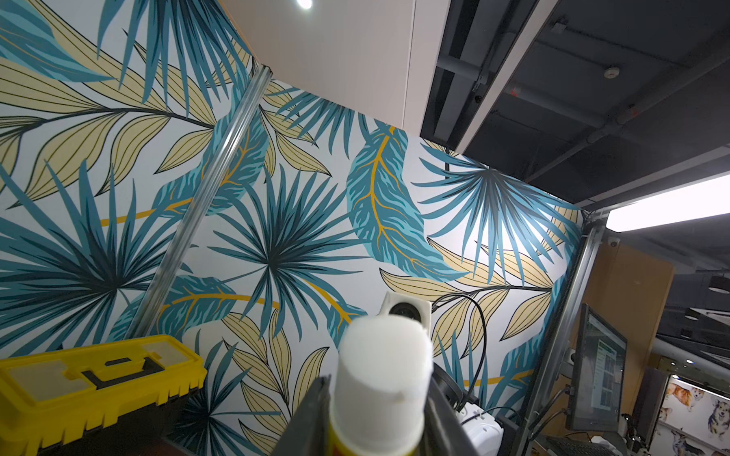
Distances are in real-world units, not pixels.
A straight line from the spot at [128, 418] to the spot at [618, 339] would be 111.6 centimetres long.
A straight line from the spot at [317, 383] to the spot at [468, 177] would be 75.5 centimetres long.
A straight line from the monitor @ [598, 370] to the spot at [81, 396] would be 100.2 centimetres long.
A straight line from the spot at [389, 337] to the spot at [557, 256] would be 83.3 centimetres long.
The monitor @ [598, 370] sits 58.3 centimetres from the camera.
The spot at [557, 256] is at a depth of 72.1 centimetres.
